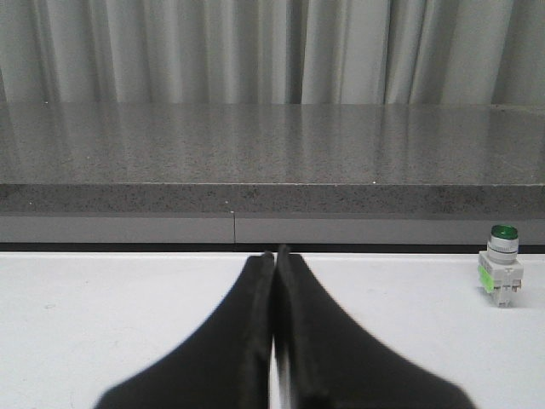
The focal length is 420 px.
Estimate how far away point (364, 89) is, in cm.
108.9
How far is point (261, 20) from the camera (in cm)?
107.0
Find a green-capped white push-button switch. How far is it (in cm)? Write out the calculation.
Location: (502, 275)
Opposite edges: (500, 225), (500, 306)
Apparent span = 306 - 225 = 81 px
Real span ≈ 8.5 cm
Depth = focal length · real span / apparent span = 420 · 8.5 / 81 = 44.1 cm
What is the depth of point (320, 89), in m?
1.113
